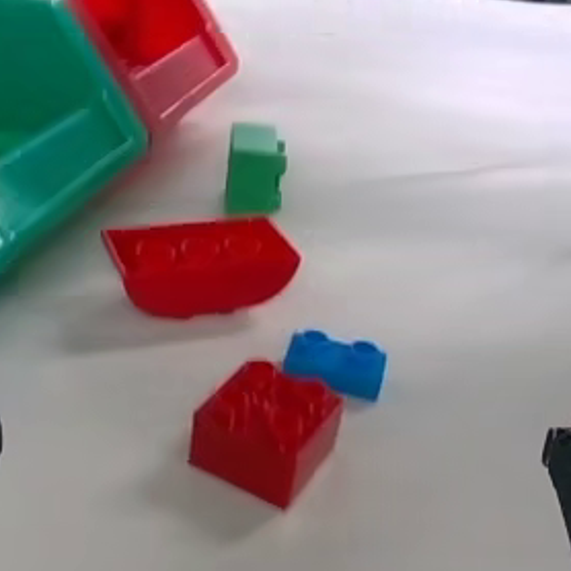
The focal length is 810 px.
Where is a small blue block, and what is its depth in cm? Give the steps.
Location: (350, 368)
Opposite edges: (288, 351), (384, 375)
Apparent size = √((384 - 288)² + (375 - 351)²) = 99 px
True size ≈ 3.0 cm
Distance from the camera = focal length · true size / apparent size = 810 · 3.0 / 99 = 24.5 cm
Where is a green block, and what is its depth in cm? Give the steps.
Location: (259, 159)
Opposite edges: (229, 169), (286, 169)
Apparent size = 286 - 229 = 57 px
True size ≈ 2.4 cm
Distance from the camera = focal length · true size / apparent size = 810 · 2.4 / 57 = 34.1 cm
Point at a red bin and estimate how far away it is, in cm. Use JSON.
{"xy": [144, 13], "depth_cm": 42.7}
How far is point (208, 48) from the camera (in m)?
0.413
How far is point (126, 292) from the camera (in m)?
0.271
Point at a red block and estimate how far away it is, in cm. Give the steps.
Location: (268, 430)
Opposite edges: (208, 399), (323, 457)
Apparent size = √((323 - 208)² + (457 - 399)²) = 129 px
True size ≈ 3.5 cm
Distance from the camera = focal length · true size / apparent size = 810 · 3.5 / 129 = 22.0 cm
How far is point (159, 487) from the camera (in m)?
0.216
